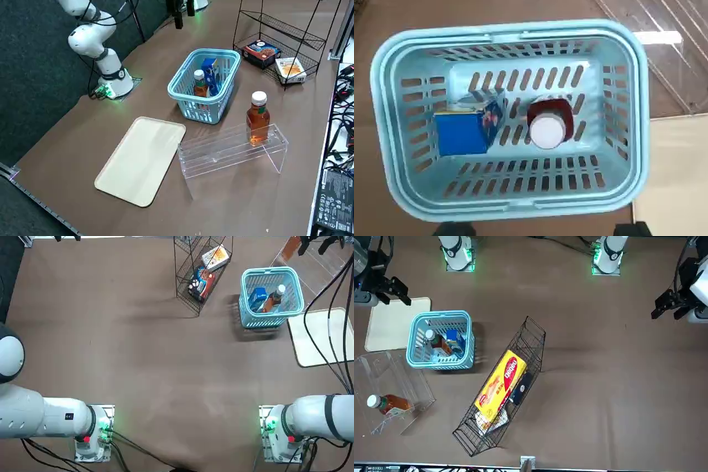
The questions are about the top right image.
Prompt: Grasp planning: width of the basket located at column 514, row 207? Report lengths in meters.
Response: 0.320 metres

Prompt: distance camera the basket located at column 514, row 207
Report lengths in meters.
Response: 0.408 metres

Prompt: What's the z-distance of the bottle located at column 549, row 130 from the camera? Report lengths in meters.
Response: 0.360 metres

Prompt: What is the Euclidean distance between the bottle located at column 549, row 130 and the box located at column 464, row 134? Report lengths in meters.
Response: 0.101 metres

